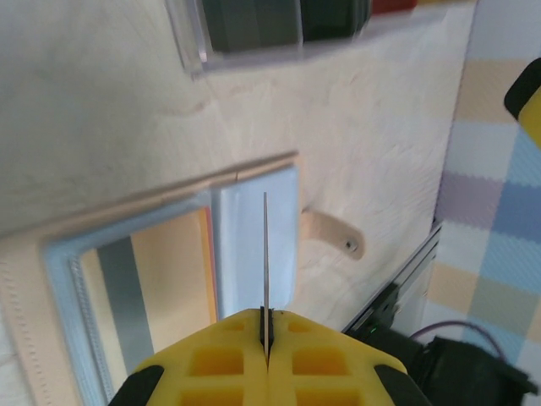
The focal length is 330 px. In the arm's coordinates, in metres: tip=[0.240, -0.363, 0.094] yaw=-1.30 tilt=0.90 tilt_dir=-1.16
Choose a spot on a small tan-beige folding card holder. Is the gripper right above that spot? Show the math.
Small tan-beige folding card holder: at (21, 288)
Going straight down, the gripper lands at: (141, 259)
Offset right in the image ≈ -0.038 m
Offset up in the image ≈ 0.003 m
Image right, in the arm's axes = (cos(yaw), sin(yaw)) = (cos(-1.30), sin(-1.30)) = (0.267, -0.964)
Image up, in the arm's axes = (-sin(yaw), cos(yaw)) = (0.964, 0.267)
Move = offset right × image right + offset up × image up = -0.038 × (0.267, -0.964) + 0.003 × (0.964, 0.267) = (-0.007, 0.037) m
Goal = tip + move = (0.240, -0.363) + (-0.007, 0.037) = (0.233, -0.326) m
Length of the move = √((-0.007)² + 0.037²) = 0.038 m
Lined up (within 0.02 m)? 0.038 ≥ 0.02, so no
